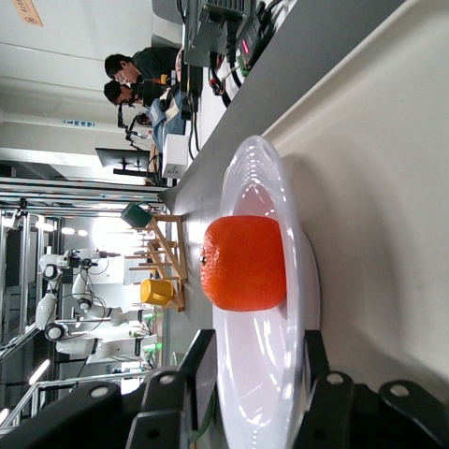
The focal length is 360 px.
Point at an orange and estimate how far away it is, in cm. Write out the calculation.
Pixel: (244, 265)
Edges: (243, 215), (243, 311)
Size in the image = 311 - 215 = 96 px
Real size ≈ 6.2 cm
Distance = focal length × real size / size in the image = 360 × 6.2 / 96 = 23.2 cm
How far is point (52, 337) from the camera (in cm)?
237.1
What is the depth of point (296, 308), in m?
0.161
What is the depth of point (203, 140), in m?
0.815
